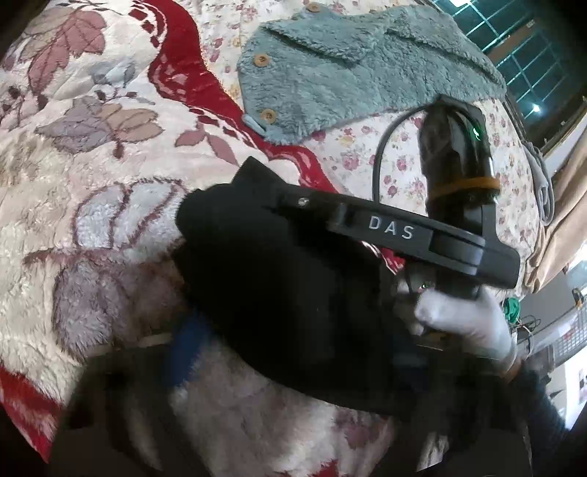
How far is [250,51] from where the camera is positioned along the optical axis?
0.974 ft

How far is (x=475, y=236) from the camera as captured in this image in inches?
3.05

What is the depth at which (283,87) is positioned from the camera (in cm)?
32.2

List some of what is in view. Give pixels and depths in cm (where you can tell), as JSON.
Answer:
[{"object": "flowered sheet", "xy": [396, 173], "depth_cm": 39.5}, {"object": "black pants", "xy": [279, 294]}]

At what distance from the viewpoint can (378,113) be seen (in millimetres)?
364

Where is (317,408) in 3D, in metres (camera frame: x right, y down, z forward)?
(0.017, 0.108, 0.115)

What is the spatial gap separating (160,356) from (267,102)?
15.25 inches

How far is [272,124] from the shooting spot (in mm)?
352

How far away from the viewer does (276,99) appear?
0.331 m

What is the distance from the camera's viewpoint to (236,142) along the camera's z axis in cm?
24.3

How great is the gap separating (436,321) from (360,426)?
108 millimetres

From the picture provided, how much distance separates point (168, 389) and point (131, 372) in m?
0.018

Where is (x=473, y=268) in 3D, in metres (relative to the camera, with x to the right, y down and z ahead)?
(0.084, 0.013, 0.078)

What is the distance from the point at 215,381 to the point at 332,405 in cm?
8.6

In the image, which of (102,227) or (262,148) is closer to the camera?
(102,227)

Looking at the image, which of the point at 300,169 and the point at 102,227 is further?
the point at 300,169

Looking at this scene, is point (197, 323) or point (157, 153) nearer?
point (197, 323)

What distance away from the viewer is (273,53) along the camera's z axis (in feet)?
0.990
